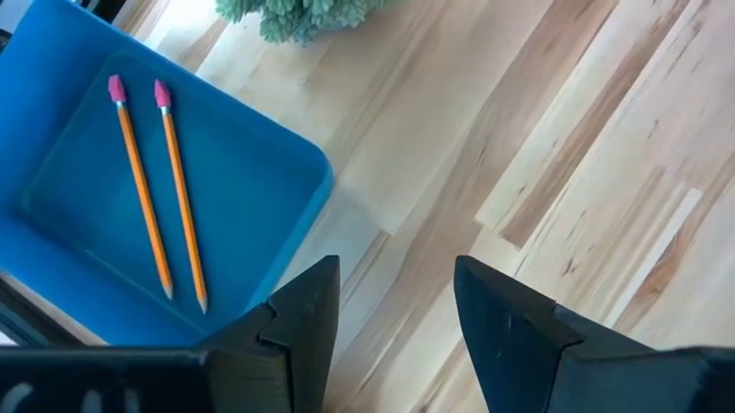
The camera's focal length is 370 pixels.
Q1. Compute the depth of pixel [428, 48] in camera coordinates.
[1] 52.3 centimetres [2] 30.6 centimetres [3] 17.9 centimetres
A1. [2] 30.6 centimetres

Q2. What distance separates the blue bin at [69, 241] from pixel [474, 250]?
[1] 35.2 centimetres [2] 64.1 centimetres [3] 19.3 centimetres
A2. [1] 35.2 centimetres

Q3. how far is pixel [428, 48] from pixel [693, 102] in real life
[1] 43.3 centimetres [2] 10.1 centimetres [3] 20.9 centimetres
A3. [3] 20.9 centimetres

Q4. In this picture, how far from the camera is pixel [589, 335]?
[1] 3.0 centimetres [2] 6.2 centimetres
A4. [2] 6.2 centimetres

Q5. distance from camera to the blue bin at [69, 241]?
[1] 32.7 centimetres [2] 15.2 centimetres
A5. [1] 32.7 centimetres

